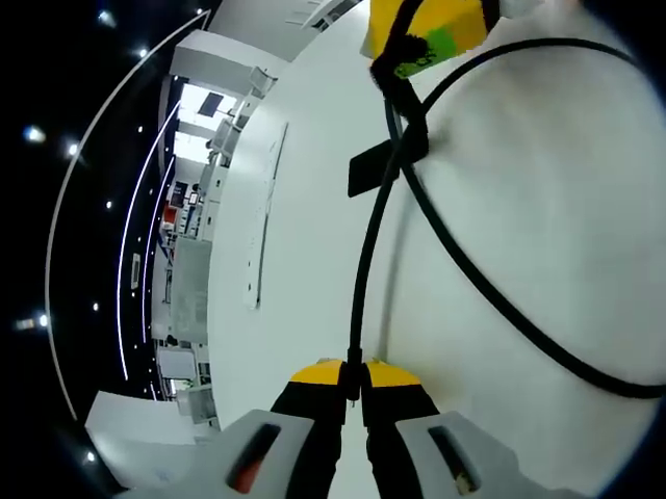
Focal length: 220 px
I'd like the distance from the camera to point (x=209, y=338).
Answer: Around 64.3 centimetres
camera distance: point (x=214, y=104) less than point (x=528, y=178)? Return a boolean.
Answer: False
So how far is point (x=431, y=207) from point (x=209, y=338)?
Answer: Around 84.6 centimetres
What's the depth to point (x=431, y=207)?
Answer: Around 10.4 centimetres
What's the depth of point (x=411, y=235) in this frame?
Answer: Around 11.7 centimetres
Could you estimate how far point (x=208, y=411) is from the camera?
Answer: Around 143.6 centimetres
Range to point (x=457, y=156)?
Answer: Around 10.1 centimetres
